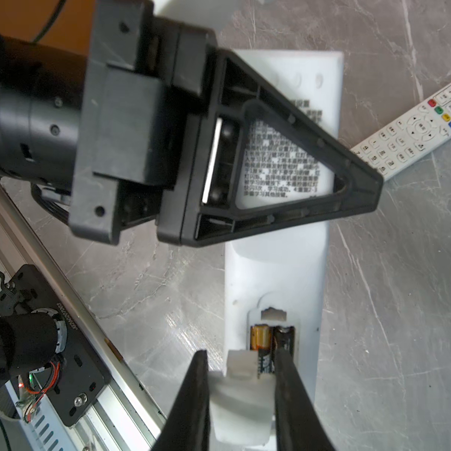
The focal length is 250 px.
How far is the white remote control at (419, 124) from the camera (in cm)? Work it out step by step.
Real size ≈ 4.8 cm
Edge pixels: (410, 110), (435, 148)
Size in the image = sqrt((435 - 410)^2 + (148 - 110)^2) = 45 px
Distance from the camera = focal length * real size / size in the image = 250 * 4.8 / 45 = 26.7 cm
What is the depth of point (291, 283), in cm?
11.5
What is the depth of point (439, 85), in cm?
29.8
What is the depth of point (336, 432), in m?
0.25
